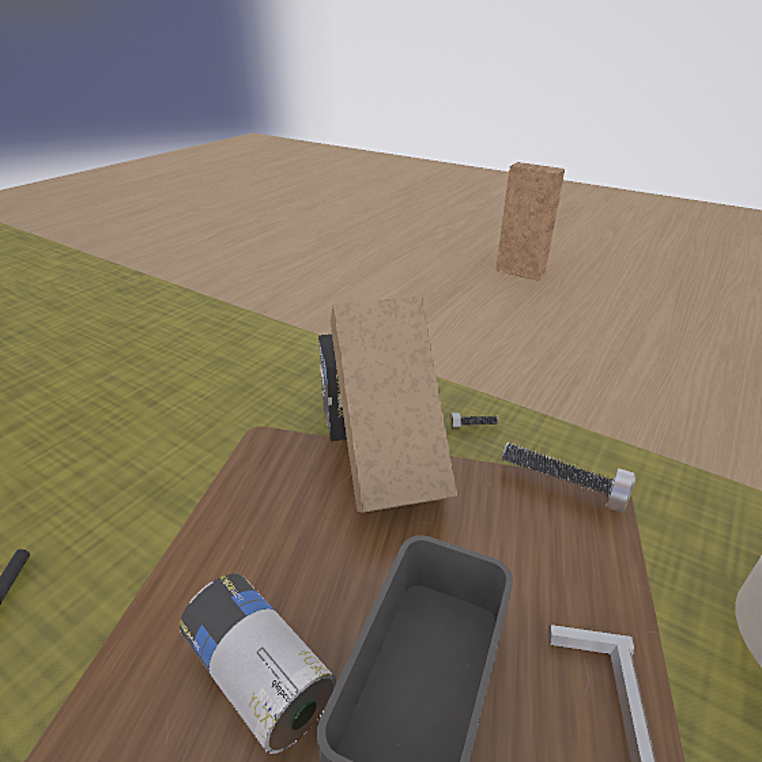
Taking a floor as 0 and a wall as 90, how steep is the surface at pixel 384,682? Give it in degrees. 0
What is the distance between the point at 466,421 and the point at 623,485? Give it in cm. 10
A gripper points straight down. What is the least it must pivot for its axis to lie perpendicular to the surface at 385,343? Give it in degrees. 43
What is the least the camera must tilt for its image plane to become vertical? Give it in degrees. 35
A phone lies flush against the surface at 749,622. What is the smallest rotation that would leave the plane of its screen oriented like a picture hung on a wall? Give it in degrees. 0
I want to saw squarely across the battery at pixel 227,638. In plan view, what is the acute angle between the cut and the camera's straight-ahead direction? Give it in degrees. 45
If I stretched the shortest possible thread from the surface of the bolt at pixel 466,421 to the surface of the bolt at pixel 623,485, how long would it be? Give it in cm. 3
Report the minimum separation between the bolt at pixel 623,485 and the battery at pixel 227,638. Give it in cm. 16
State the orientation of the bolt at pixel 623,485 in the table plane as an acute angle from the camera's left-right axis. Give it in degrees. 29
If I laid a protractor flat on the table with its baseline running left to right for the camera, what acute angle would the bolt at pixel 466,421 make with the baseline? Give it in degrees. 3
